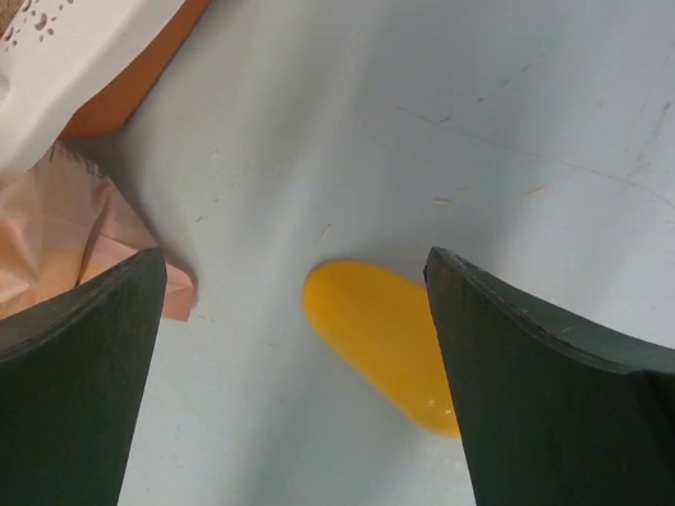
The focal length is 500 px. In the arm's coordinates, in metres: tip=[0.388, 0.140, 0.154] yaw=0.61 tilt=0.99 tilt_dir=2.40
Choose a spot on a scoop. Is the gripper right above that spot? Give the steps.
Scoop: pixel (376, 334)
Where the gripper would land: (375, 247)
Gap right in the picture ≈ 0.004 m
Gap up in the picture ≈ -0.043 m
Picture right, in the arm's axes = (cos(yaw), sin(yaw)) = (cos(0.61), sin(0.61)) = (0.820, 0.573)
Picture up, in the arm's axes = (-sin(yaw), cos(yaw)) = (-0.573, 0.820)
Move = gap right × picture right + gap up × picture up = 0.004 × (0.820, 0.573) + (-0.043) × (-0.573, 0.820) = (0.028, -0.033) m
Target = tip + move = (0.388, 0.140) + (0.028, -0.033) = (0.416, 0.107) m
Distance to move = √(0.028² + (-0.033)²) = 0.043 m
Lined up (within 0.02 m)? 0.043 ≥ 0.02, so no
